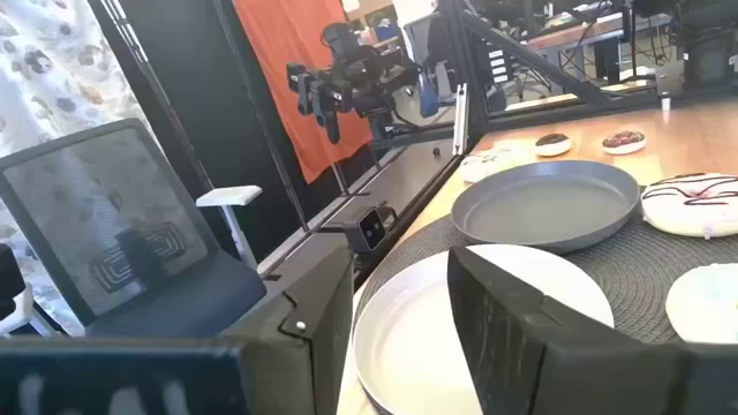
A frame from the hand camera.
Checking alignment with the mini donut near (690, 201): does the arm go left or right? My answer: right.
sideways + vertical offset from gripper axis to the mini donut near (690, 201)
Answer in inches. Move 10.4 inches right and 2.0 inches down.
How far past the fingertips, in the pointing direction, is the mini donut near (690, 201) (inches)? 8.0 inches forward.
